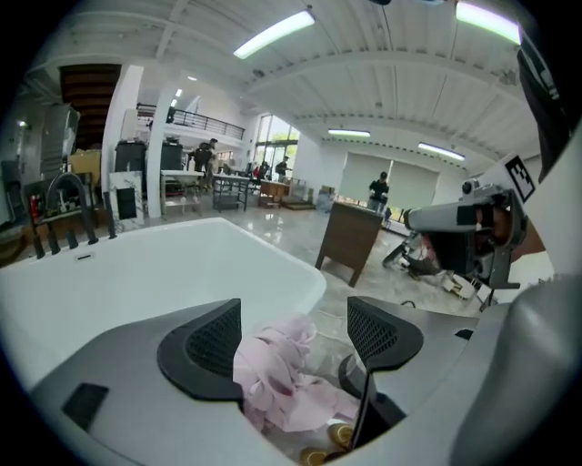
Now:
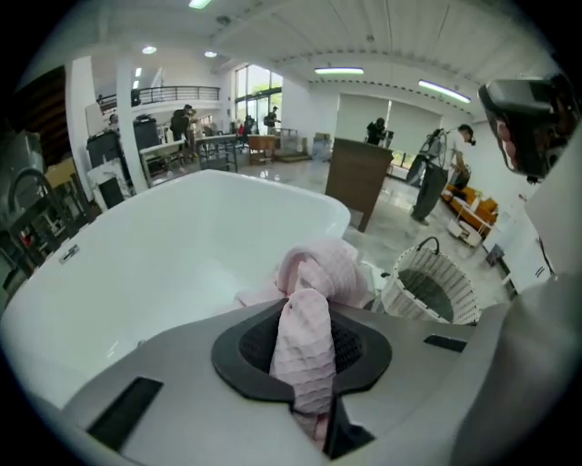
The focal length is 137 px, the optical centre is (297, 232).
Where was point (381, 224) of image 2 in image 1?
[372, 279]
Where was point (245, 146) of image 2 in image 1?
[257, 189]
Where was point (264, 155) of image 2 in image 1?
[272, 199]
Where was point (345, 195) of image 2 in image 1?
[338, 252]
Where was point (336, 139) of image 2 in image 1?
[335, 203]
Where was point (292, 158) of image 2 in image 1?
[297, 206]
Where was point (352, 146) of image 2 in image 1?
[347, 211]
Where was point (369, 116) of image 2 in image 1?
[372, 173]
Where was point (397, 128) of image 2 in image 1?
[397, 186]
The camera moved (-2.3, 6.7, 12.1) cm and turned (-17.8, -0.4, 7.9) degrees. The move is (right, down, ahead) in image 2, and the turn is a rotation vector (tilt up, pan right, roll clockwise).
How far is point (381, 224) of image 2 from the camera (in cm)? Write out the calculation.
Match in image 1: (372, 279)
Lens distortion: too large to triangulate
Depth ≈ 145.4 cm
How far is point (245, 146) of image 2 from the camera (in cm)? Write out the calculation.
Match in image 1: (257, 189)
Lens distortion: too large to triangulate
Depth ≈ 390.1 cm
